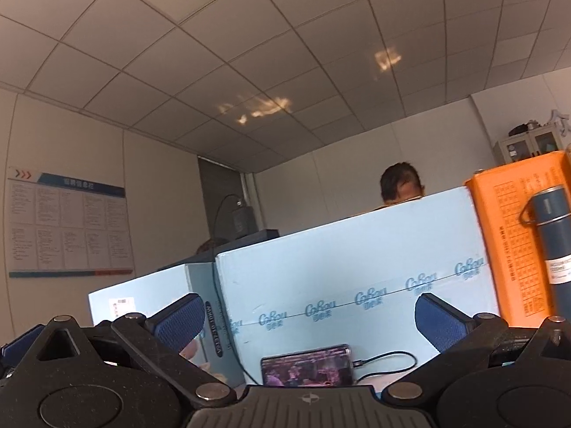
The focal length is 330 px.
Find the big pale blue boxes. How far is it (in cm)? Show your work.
Location: (354, 259)
Edges: (338, 221), (376, 356)
Apparent size = sqrt((376 - 338)**2 + (356 - 221)**2) = 140 px
Actual size ~ 23.4 cm
Distance from the camera = focal length * actual size / apparent size = 330 * 23.4 / 140 = 55.2 cm
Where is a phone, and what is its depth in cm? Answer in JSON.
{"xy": [307, 367], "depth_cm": 50.0}
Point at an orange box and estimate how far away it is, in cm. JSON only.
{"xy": [507, 242], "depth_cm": 45.3}
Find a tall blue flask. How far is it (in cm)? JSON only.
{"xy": [560, 259], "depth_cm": 37.2}
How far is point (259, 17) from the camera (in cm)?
193.8
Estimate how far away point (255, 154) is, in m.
4.244
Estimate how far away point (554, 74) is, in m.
3.182
